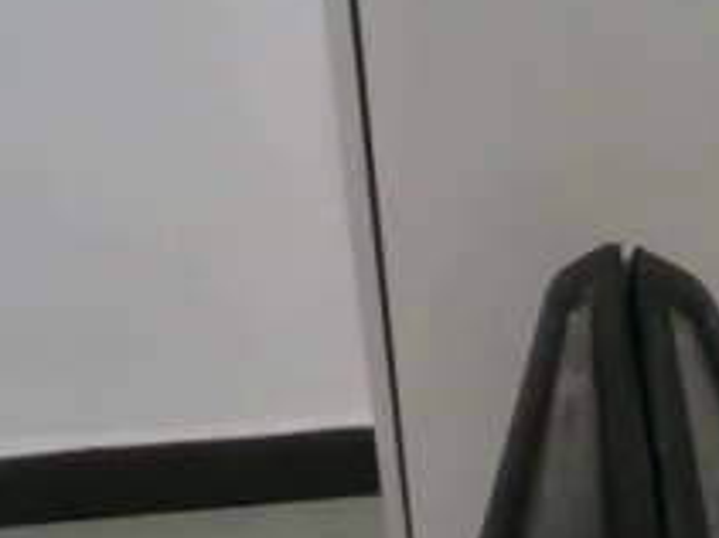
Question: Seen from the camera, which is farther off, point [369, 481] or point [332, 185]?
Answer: point [369, 481]

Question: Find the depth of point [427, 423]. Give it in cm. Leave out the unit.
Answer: 56.0

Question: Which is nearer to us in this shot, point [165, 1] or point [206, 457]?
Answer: point [165, 1]

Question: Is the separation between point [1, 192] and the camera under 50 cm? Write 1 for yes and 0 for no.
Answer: 0

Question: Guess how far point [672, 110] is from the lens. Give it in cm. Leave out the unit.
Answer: 46.4

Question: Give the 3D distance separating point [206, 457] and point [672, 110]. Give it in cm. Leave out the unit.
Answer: 63.8

